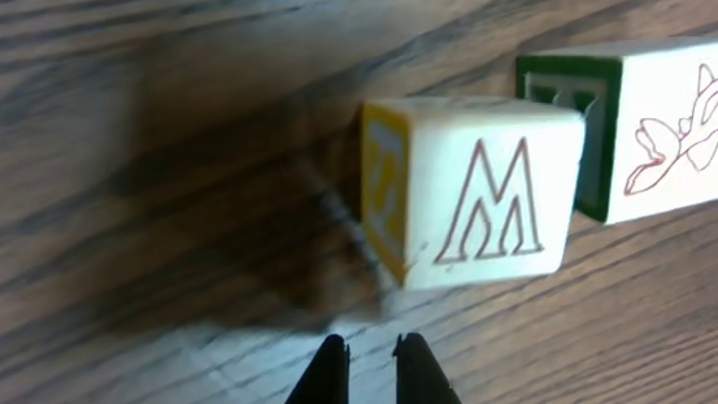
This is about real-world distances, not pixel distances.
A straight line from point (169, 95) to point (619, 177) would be 0.082 m long.
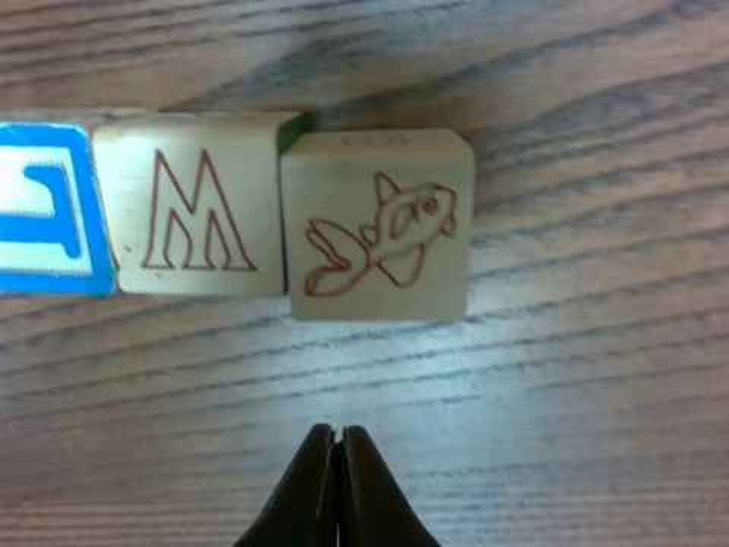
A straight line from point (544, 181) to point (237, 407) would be 0.095 m long.
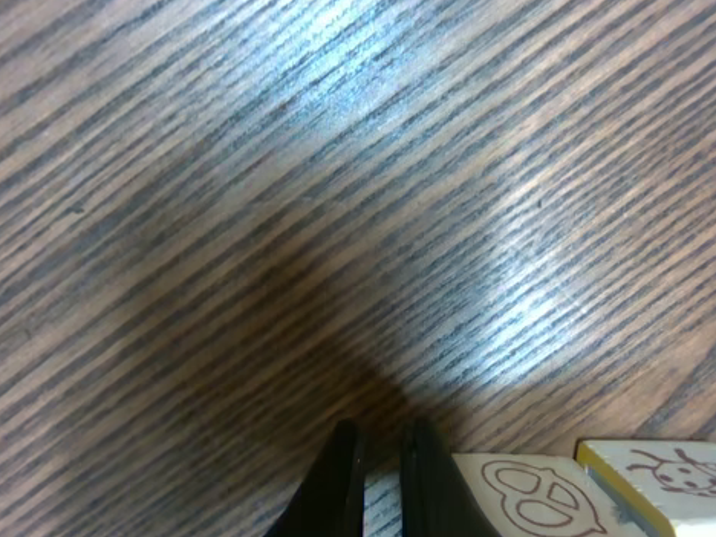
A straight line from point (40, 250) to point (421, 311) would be 0.070 m long.
